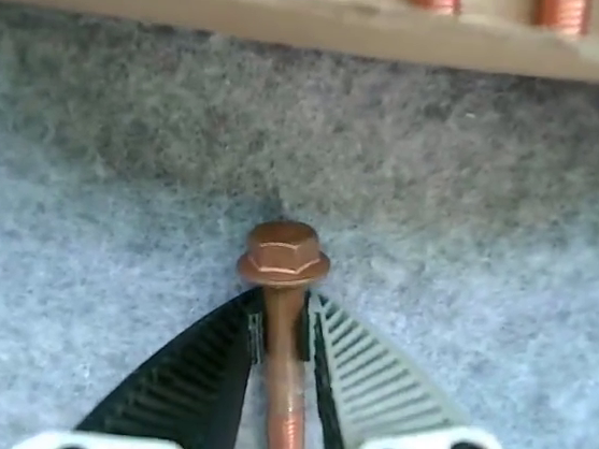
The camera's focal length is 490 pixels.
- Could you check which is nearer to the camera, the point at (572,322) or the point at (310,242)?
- the point at (310,242)
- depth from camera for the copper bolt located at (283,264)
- around 10.5 centimetres
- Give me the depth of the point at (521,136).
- around 11.0 centimetres
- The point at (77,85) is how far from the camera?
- around 10.5 centimetres
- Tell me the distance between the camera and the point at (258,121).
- around 10.9 centimetres
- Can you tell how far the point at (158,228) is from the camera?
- around 11.6 centimetres
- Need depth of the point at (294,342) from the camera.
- around 11.9 centimetres
